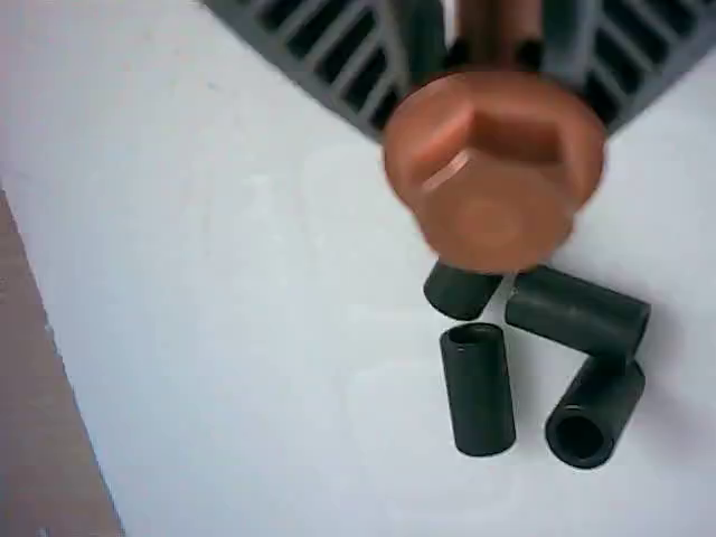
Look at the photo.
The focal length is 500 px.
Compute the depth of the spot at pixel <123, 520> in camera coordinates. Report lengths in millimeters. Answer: Approximately 203 mm.
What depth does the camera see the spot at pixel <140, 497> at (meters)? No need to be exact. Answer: I'd estimate 0.21 m.
